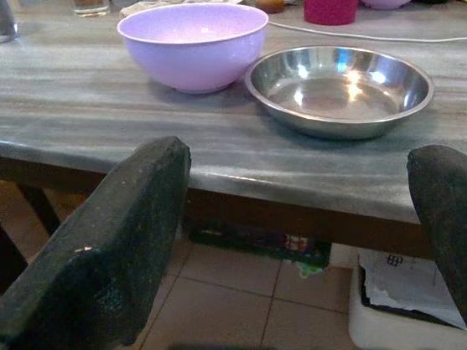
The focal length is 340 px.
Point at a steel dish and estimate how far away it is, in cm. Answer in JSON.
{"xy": [339, 90], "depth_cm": 32.2}
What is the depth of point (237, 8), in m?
0.37
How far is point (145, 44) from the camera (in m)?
0.28
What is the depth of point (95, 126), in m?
0.28
